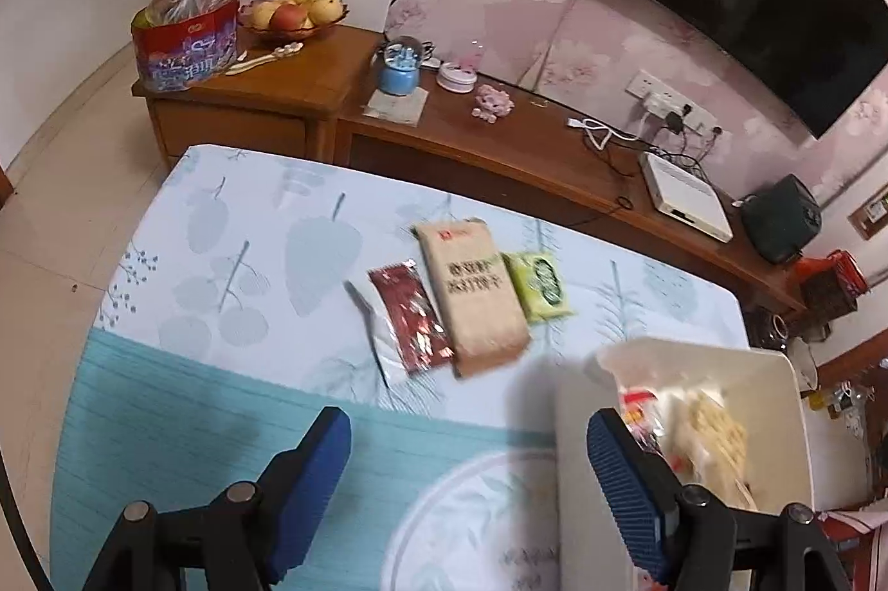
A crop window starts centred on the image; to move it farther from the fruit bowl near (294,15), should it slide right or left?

right

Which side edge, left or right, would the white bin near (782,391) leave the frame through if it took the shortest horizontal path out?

right

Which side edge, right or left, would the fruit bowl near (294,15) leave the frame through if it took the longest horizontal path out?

right

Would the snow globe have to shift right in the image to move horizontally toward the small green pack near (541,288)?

yes

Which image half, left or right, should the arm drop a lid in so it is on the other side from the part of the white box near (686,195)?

left

